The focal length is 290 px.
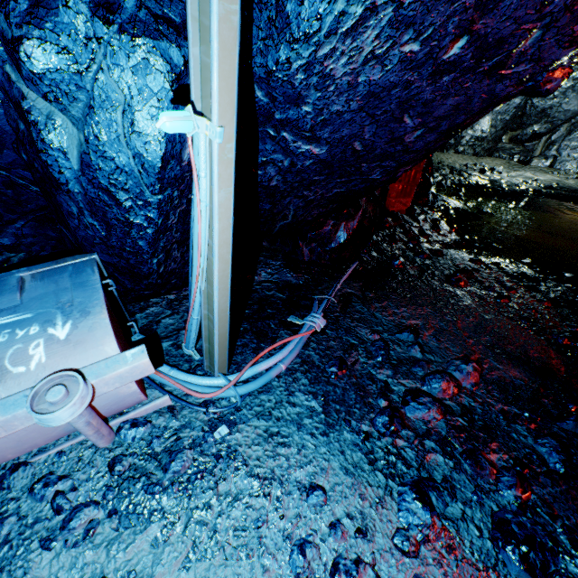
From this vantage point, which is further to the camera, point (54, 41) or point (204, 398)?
point (204, 398)

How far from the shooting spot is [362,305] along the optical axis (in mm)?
3559

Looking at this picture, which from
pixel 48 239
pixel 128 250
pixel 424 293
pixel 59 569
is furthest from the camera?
pixel 424 293

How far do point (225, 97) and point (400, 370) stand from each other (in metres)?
2.58

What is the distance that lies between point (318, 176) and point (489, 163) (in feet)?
43.6

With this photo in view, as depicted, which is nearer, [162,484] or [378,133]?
[162,484]

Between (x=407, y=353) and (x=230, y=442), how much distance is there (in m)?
1.92

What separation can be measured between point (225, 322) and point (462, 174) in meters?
10.9

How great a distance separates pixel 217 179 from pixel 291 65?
25.0 inches

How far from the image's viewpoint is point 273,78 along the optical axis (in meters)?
1.44

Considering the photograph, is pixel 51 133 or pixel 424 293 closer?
pixel 51 133

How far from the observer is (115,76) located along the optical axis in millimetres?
1494

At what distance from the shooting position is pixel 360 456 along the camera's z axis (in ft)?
6.82

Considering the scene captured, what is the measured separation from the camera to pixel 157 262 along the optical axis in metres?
2.53

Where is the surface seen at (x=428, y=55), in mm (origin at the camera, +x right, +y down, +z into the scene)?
(687, -1149, 1423)

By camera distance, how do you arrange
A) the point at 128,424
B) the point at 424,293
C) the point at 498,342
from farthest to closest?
the point at 424,293 → the point at 498,342 → the point at 128,424

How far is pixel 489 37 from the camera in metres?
1.37

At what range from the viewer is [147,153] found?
69.4 inches

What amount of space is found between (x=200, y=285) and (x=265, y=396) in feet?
3.56

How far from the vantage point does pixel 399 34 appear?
128cm

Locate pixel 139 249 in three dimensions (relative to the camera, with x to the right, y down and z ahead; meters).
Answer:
(-1.20, -0.32, 2.33)

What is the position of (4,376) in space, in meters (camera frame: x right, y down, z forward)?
(-1.65, 0.51, 1.68)

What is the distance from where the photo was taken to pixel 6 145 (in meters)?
1.87
